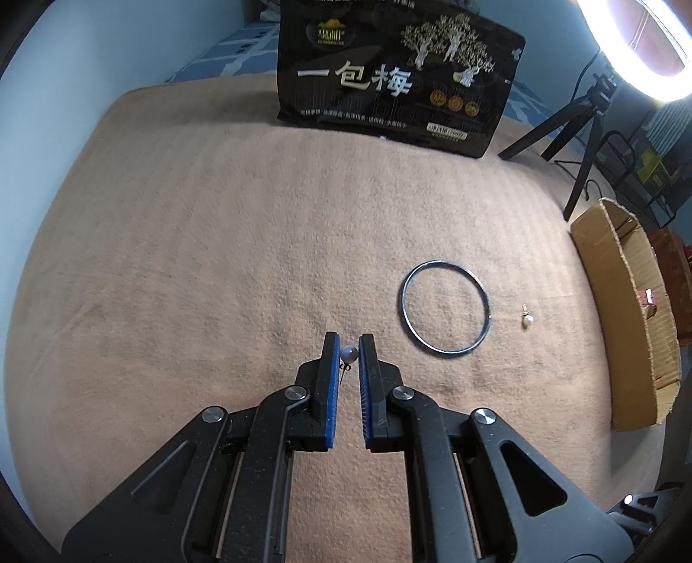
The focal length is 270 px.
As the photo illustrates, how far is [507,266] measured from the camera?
199 mm

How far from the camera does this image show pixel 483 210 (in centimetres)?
22.5

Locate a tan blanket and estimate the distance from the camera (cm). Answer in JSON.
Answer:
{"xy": [216, 242], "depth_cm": 17.2}

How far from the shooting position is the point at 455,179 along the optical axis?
9.38 inches

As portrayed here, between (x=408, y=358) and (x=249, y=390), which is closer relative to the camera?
(x=249, y=390)

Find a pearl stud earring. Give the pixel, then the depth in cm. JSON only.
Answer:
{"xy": [348, 354], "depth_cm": 13.1}

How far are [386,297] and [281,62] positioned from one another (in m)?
0.227

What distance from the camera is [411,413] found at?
69 mm

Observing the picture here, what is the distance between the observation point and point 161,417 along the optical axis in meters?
0.115

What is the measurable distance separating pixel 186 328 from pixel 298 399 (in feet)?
0.356

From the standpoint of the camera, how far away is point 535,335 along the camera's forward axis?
17.3 cm

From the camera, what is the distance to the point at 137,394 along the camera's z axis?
4.61 inches

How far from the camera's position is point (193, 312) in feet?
0.487

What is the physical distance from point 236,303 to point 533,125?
63.6 centimetres

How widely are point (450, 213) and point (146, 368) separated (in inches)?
10.20

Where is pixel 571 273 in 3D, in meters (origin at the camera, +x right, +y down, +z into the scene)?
(0.242, 0.001, 0.211)

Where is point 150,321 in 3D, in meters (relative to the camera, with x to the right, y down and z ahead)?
(-0.129, 0.032, 0.140)

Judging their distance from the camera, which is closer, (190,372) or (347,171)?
(190,372)
